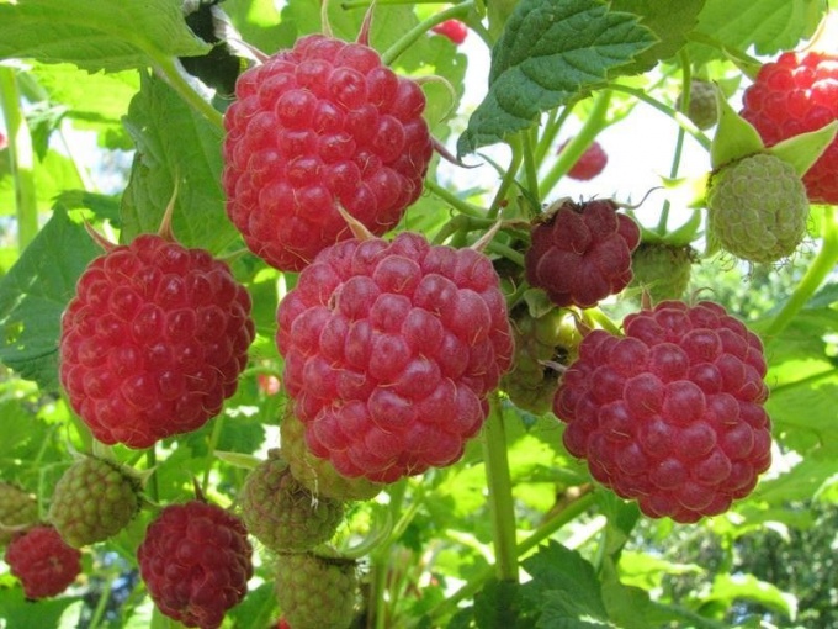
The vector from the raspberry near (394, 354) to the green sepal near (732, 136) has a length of 2 inches.
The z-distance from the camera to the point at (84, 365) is 7 inches.
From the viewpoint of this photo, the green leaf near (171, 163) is 8 inches away.
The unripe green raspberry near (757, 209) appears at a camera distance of 7 inches.
